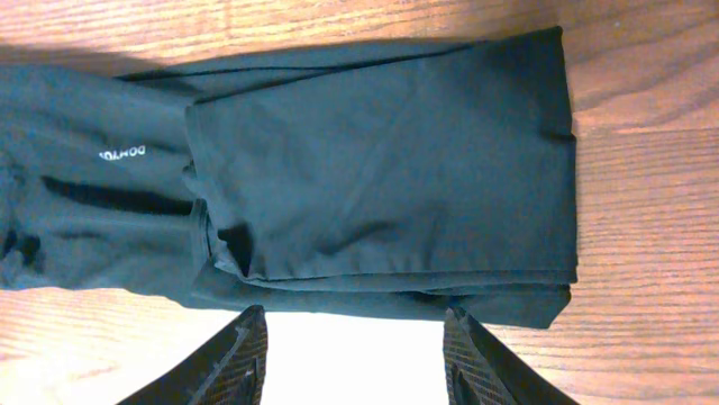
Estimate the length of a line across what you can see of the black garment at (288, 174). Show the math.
True span ≈ 17.4 cm
Opposite edges: (280, 51), (298, 309)
Apparent span = √((298 - 280)² + (309 - 51)²) = 259 px
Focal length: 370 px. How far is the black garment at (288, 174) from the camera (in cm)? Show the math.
Depth = focal length · true span / apparent span = 370 · 17.4 / 259 = 24.9 cm
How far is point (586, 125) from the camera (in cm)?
21.2
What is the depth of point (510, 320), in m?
0.22
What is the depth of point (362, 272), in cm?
22.0
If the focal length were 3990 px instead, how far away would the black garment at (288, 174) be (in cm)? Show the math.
Depth = focal length · true span / apparent span = 3990 · 17.4 / 259 = 268.1 cm
